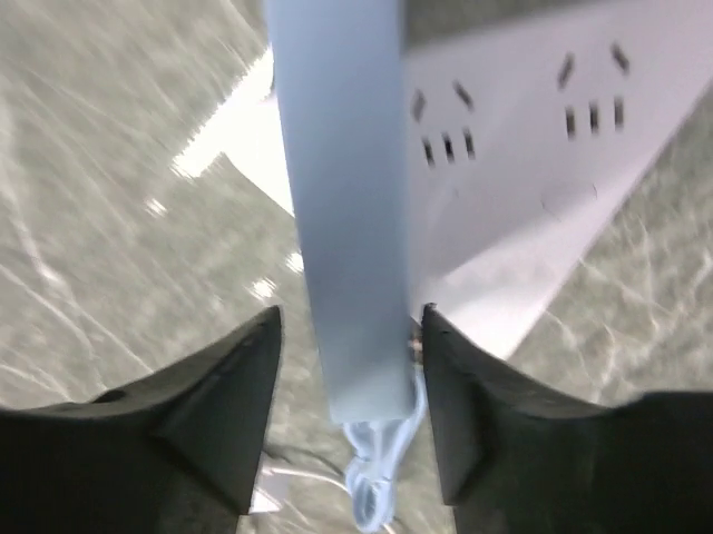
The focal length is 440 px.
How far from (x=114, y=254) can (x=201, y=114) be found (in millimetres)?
108

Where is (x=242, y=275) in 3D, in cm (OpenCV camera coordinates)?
(-6.6, 0.6, 23.4)

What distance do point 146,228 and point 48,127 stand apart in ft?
0.197

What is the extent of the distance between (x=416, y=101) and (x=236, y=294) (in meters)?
0.158

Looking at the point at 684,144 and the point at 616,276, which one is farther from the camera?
the point at 616,276

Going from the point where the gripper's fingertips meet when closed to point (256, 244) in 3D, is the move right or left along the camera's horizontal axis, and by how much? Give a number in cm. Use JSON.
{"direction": "left", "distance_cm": 4.9}

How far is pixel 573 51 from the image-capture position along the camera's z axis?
115 millimetres

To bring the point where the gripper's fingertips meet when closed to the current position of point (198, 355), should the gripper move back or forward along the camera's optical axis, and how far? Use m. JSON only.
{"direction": "back", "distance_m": 0.047}

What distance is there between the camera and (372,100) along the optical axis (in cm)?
10.9

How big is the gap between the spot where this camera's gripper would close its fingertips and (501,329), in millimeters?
59

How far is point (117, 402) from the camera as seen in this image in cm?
7.3

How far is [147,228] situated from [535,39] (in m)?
0.195

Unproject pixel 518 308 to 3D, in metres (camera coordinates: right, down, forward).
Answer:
(0.056, 0.016, 0.159)

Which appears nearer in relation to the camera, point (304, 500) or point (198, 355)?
point (198, 355)

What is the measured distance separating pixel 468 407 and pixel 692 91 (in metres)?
0.105

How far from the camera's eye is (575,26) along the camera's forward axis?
0.113 meters

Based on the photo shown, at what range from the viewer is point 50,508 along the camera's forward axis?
0.049m

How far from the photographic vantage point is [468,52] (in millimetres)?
122

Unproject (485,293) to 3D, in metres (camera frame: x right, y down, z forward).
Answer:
(0.043, 0.010, 0.157)

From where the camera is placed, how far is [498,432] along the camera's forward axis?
0.211 ft

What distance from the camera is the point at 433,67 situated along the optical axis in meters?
0.125

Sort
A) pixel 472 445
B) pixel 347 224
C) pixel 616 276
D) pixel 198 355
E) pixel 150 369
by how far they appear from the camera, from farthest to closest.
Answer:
pixel 150 369 > pixel 616 276 > pixel 347 224 > pixel 198 355 > pixel 472 445

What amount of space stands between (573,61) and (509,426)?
10.2 centimetres

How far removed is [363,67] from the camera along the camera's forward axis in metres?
0.106

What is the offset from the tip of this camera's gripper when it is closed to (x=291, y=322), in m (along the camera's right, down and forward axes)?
(-0.037, 0.015, 0.103)

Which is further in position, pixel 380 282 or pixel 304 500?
pixel 304 500

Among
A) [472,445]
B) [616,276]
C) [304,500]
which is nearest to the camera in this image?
[472,445]
